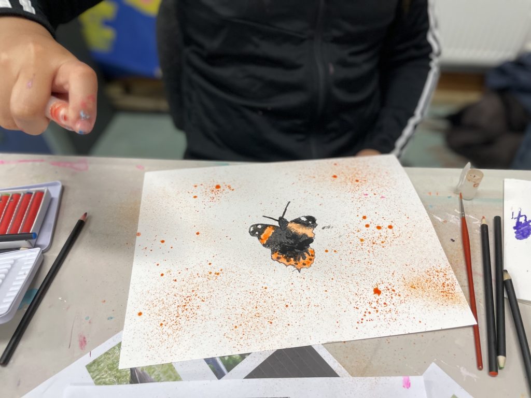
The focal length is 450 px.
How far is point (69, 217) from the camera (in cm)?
49.1
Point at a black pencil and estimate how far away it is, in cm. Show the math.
Position in the image: (489, 301)
Edges: (483, 218), (493, 375)
Size in the image = sqrt((493 - 483)**2 + (375 - 218)**2) = 157 px
Physical size ~ 14.4 cm
Depth = focal length * physical size / size in the image = 450 * 14.4 / 157 = 41.3 cm
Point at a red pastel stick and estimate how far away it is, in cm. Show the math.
Position in the image: (33, 212)
Edges: (24, 232), (41, 190)
Size in the image = sqrt((41 - 24)**2 + (232 - 190)**2) = 45 px
Physical size ~ 4.8 cm
Depth = focal length * physical size / size in the image = 450 * 4.8 / 45 = 48.0 cm
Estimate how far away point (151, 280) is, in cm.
43.0
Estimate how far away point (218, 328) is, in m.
0.397
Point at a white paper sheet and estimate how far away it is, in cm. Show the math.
Position in the image: (266, 293)
Edges: (133, 274), (441, 248)
Size in the image = sqrt((441 - 133)**2 + (274 - 248)**2) = 309 px
Physical size ~ 30.0 cm
Depth = focal length * physical size / size in the image = 450 * 30.0 / 309 = 43.7 cm
